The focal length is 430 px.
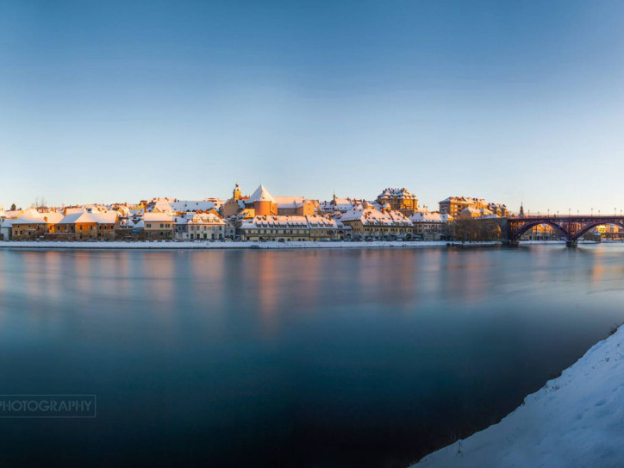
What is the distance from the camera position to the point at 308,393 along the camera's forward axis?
736 cm

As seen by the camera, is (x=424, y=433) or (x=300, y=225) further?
(x=300, y=225)

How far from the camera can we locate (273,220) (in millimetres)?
78904

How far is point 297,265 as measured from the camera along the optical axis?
34.6 metres

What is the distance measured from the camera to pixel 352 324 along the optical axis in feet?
41.6

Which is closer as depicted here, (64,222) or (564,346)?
(564,346)

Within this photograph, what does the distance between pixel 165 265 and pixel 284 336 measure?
25402mm

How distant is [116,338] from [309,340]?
495 cm

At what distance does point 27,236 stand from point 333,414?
274ft

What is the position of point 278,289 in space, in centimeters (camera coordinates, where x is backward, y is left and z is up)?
(-2064, 162, -267)

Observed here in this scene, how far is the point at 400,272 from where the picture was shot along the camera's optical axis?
2938 cm

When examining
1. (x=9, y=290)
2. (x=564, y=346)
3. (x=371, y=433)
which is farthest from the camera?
(x=9, y=290)

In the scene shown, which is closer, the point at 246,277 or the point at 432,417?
the point at 432,417

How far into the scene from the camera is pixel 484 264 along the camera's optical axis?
123ft

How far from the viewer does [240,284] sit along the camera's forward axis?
73.7ft

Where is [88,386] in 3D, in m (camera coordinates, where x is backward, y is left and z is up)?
(-7.57, 4.00, -2.73)

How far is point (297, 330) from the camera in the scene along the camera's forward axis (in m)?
11.9

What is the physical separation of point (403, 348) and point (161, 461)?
619cm

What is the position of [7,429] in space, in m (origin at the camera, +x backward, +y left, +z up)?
(-6.04, 4.37, -2.81)

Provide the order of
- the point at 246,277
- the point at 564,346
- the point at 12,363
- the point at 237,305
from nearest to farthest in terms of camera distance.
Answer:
the point at 12,363 → the point at 564,346 → the point at 237,305 → the point at 246,277

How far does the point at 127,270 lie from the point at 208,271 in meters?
5.82

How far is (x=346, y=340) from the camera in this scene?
1087 cm

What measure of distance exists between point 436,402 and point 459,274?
22.8 m
